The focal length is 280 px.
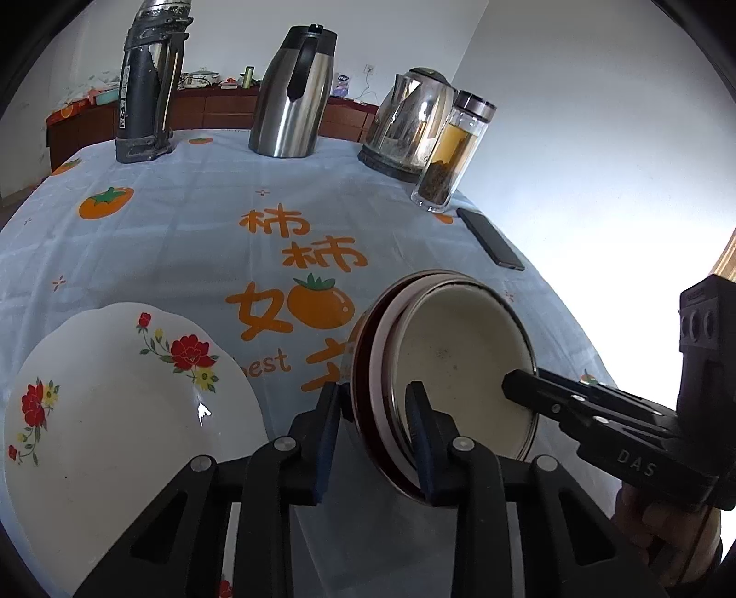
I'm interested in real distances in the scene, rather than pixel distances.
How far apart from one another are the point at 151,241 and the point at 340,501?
28.1 centimetres

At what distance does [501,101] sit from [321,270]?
226.1 cm

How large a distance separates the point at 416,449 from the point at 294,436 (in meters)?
0.041

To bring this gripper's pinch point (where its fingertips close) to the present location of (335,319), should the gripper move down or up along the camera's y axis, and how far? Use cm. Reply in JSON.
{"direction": "up", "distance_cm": 3.3}

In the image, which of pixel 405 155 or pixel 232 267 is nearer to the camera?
pixel 232 267

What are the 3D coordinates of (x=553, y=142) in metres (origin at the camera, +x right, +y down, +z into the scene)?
(1.122, -1.078, 1.227)

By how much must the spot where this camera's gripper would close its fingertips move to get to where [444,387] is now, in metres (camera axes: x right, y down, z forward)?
(0.041, 0.005, 0.023)

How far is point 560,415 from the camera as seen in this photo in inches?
4.58

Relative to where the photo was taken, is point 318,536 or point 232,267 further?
point 232,267

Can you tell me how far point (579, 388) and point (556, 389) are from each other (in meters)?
0.038

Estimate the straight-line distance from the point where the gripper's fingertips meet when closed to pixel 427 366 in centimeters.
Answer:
3.7

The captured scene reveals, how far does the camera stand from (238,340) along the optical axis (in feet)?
0.603

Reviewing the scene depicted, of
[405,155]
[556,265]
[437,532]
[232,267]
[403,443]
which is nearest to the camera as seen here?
[403,443]

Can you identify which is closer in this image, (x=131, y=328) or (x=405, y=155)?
(x=131, y=328)

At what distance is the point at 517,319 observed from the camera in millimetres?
156

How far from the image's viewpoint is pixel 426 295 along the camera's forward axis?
0.130 meters

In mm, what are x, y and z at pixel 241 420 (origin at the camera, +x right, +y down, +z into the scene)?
(-60, 48, 115)

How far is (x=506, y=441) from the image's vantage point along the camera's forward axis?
0.466 feet

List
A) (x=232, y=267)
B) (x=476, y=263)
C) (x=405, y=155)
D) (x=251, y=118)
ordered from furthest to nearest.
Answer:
(x=251, y=118) > (x=405, y=155) > (x=476, y=263) > (x=232, y=267)

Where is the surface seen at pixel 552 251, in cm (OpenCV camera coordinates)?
(106.8, -38.3, 138.9)

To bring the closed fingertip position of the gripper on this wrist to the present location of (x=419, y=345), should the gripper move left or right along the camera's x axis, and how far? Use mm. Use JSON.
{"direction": "right", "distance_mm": 26}

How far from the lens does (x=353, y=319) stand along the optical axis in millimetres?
231

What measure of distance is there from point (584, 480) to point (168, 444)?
0.348 m

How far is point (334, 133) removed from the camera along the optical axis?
71.37 inches

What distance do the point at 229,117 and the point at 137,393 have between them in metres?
2.143

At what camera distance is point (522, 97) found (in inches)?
52.02

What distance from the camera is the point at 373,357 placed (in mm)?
109
